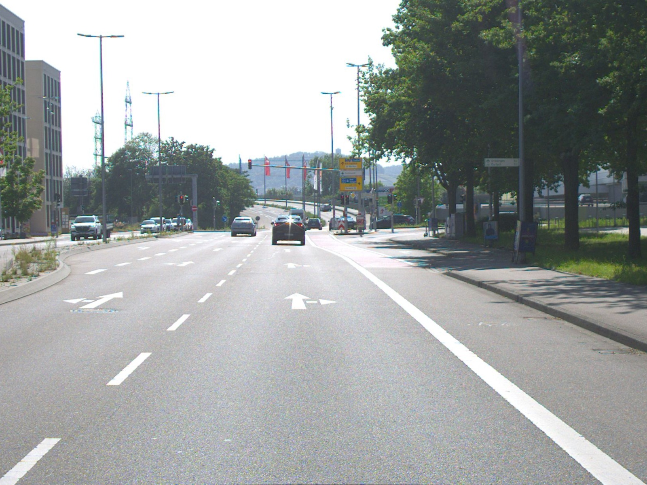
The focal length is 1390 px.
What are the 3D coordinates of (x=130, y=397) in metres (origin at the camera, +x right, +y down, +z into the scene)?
(-1.64, 1.31, 11.76)

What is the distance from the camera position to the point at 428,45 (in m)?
54.3

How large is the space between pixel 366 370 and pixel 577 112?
27983mm

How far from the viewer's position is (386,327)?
62.8ft

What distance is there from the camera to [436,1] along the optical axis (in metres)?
55.3

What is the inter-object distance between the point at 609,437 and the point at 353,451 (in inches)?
75.5

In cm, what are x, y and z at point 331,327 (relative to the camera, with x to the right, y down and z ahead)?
(11, 117, 1925)

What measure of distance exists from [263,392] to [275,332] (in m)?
6.83

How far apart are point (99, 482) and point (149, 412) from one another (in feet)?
9.57

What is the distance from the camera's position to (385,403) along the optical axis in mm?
11564

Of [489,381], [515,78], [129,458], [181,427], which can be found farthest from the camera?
[515,78]

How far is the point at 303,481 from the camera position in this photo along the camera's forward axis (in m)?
8.06

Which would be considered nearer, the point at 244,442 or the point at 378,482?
the point at 378,482

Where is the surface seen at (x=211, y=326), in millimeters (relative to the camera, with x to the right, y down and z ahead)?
(-1556, 1161, 19242)

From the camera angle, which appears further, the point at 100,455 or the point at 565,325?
the point at 565,325

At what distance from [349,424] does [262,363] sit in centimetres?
428

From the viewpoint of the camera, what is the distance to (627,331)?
57.5 feet

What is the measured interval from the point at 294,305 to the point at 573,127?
77.4 feet

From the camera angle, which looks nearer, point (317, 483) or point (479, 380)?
point (317, 483)

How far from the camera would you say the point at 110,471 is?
27.5ft

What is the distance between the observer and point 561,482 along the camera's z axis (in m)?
8.06

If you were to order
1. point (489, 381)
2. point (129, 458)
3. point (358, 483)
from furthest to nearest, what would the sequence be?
point (489, 381) > point (129, 458) > point (358, 483)

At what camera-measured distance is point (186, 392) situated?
1222 centimetres
